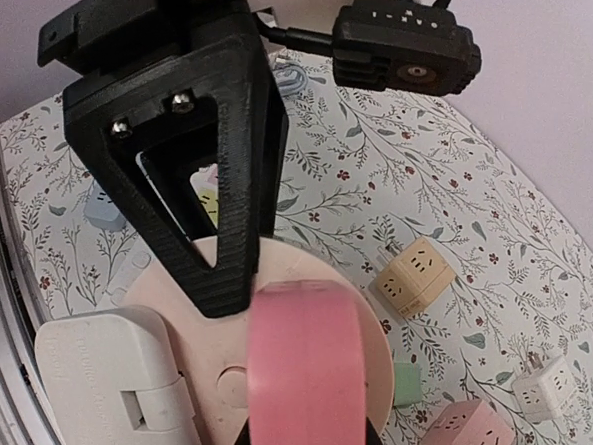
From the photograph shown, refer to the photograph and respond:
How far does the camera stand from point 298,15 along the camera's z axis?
0.371 feet

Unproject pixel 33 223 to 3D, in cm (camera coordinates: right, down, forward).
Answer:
(-31.0, 0.0, 32.0)

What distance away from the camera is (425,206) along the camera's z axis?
43.1 cm

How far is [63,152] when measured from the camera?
378 mm

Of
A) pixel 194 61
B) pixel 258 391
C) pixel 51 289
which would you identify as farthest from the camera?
pixel 51 289

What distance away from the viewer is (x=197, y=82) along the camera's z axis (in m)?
0.085

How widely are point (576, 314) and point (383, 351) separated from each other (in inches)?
19.82

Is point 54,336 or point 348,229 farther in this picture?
point 348,229

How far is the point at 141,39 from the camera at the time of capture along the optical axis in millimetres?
78

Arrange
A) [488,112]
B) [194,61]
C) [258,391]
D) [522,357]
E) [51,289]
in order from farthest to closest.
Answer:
[488,112] > [522,357] > [51,289] > [194,61] > [258,391]

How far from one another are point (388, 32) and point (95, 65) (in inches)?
3.63

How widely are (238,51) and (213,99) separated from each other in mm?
15

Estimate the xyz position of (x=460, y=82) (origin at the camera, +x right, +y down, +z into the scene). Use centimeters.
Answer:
(6.1, -5.3, 11.1)

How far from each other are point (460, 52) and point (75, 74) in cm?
61.4

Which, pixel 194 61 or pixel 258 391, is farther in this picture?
pixel 194 61

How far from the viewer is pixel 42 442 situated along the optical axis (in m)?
0.208

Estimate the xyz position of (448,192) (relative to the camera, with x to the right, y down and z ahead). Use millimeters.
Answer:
(218, -44, 455)

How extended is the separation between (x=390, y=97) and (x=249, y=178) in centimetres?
53.2

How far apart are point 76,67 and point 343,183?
0.366 metres

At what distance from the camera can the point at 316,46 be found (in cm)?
11.3

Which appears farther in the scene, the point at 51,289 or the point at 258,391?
the point at 51,289

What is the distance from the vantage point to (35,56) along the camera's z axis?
0.393 metres

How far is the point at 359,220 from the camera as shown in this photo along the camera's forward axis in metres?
0.400
